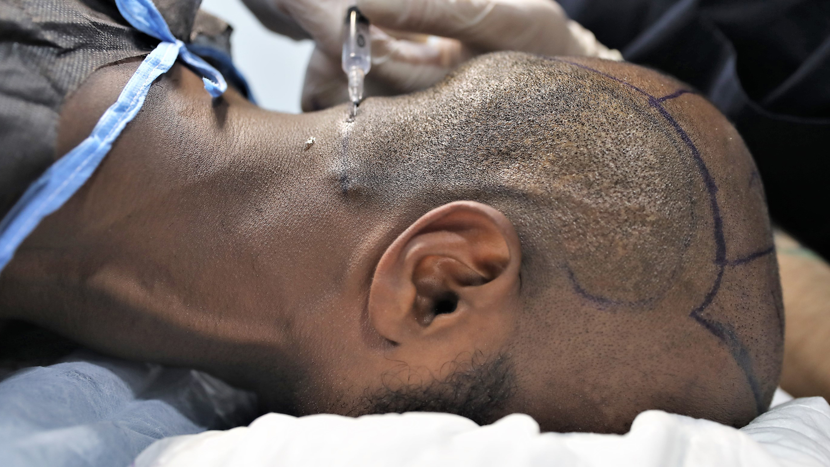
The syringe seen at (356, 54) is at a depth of 30 centimetres.
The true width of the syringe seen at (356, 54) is 1 centimetre.
